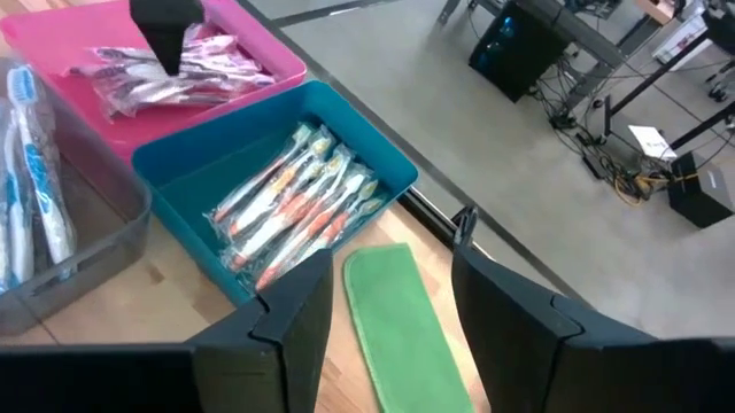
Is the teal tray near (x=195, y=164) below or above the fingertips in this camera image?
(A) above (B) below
A
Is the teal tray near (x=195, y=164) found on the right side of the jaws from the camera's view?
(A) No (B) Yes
A
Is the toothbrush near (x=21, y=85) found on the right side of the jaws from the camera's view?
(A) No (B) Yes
A
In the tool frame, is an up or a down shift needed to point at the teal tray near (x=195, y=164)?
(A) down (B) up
A
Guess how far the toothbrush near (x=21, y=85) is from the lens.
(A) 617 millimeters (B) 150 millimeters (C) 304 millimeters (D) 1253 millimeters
C
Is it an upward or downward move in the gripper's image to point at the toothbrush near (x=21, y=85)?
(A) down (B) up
B
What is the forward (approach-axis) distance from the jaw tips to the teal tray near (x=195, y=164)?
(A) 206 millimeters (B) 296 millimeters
B
